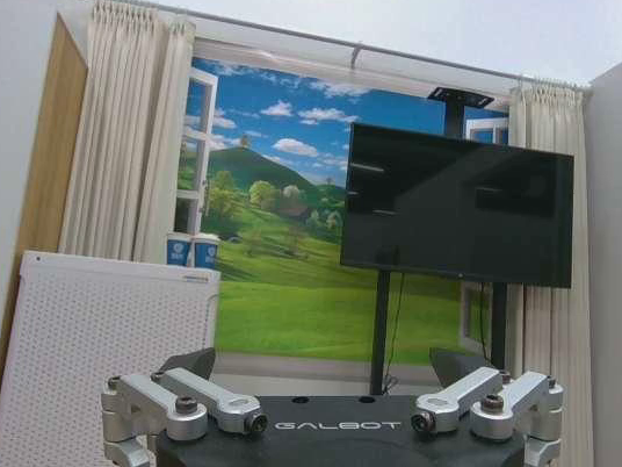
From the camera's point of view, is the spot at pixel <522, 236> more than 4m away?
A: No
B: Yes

A

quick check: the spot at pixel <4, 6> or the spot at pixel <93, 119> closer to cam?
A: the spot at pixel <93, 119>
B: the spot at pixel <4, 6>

B

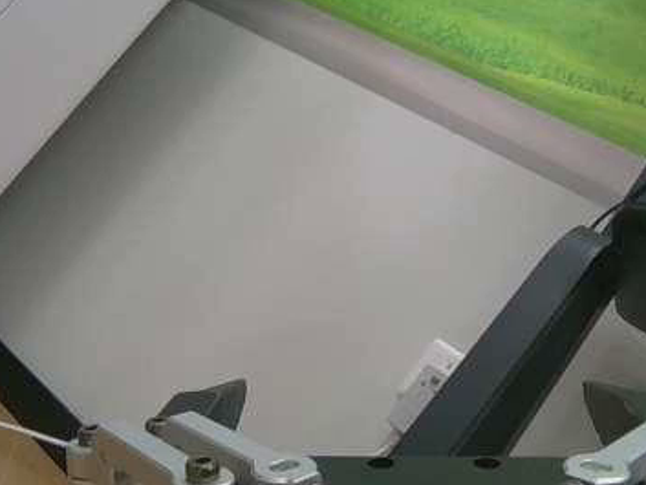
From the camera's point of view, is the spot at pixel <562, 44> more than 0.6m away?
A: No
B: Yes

B

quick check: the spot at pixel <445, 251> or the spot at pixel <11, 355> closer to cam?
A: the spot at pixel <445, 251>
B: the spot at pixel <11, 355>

A

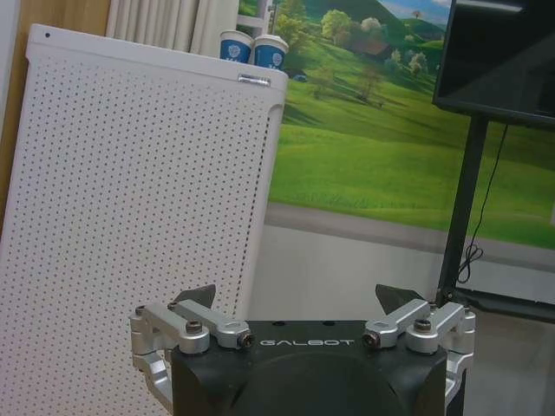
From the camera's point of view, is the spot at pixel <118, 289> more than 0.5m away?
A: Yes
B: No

A

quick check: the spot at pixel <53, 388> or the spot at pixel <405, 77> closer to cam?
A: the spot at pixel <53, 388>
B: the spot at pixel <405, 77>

A

